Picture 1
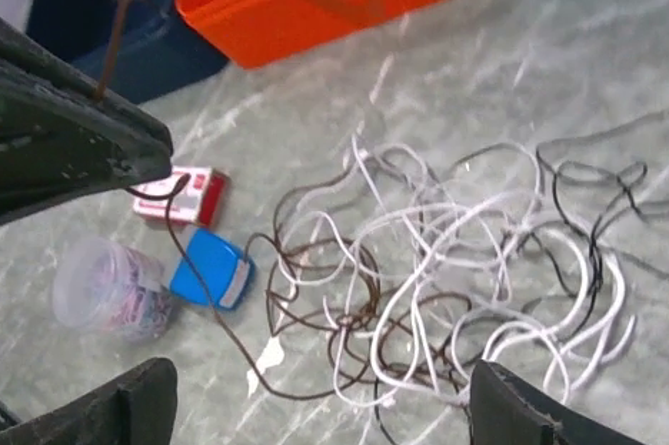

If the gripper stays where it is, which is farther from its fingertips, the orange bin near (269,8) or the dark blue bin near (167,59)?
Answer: the dark blue bin
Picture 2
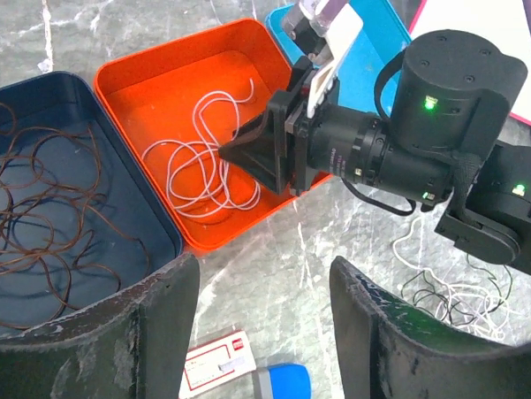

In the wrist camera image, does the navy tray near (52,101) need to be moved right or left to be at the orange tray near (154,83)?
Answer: right
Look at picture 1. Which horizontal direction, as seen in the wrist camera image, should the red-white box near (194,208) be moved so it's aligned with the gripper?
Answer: right
